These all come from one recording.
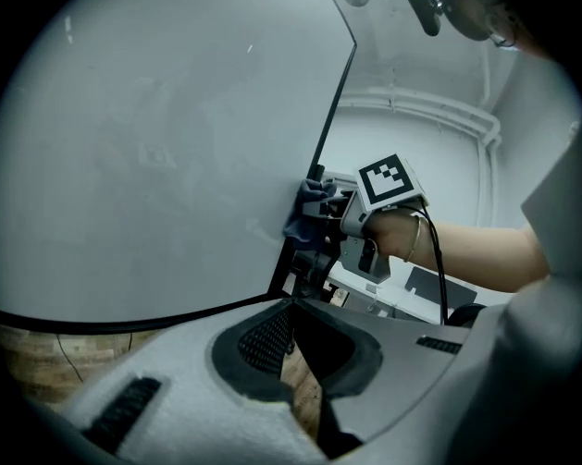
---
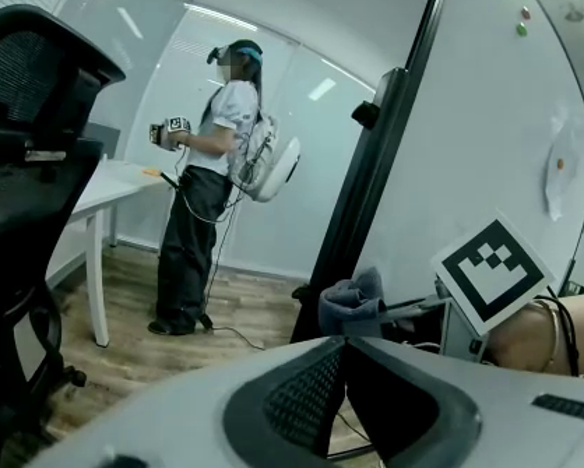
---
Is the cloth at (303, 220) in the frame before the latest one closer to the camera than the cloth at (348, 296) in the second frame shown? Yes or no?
No.
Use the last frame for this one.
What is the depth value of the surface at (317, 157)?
204cm.
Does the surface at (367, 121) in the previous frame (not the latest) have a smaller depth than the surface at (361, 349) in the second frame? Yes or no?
No.
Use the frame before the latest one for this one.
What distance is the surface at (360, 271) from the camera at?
18cm.
